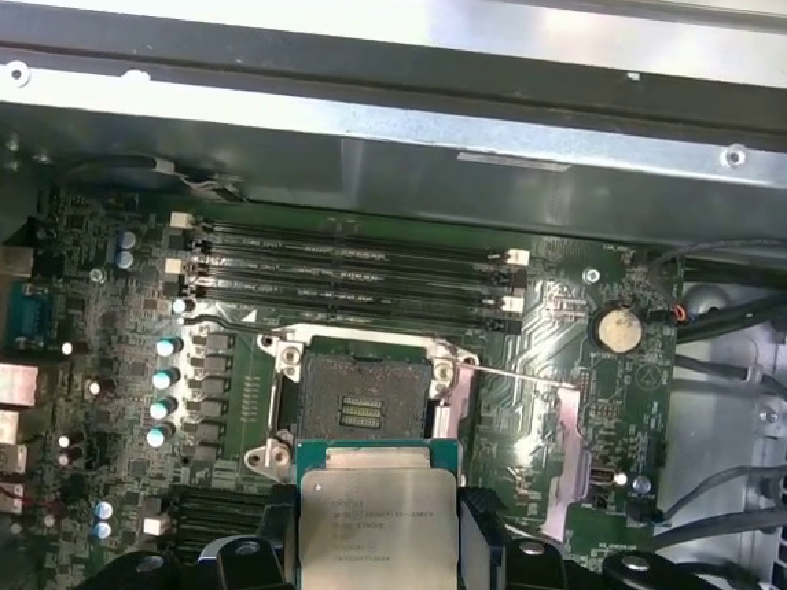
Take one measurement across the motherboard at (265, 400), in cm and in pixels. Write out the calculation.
Physical size ~ 28.8 cm
Opposite edges: (37, 396), (666, 409)
Size in pixels = sqrt((666 - 37)**2 + (409 - 396)**2) = 629 px
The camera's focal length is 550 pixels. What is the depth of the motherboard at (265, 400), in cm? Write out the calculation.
Distance from the camera = focal length * physical size / size in pixels = 550 * 28.8 / 629 = 25.2 cm
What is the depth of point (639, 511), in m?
0.250
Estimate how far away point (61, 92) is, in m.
0.104
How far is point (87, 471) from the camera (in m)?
0.255
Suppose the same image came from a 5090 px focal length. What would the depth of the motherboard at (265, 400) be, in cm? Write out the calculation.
Distance from the camera = focal length * physical size / size in pixels = 5090 * 28.8 / 629 = 233.1 cm
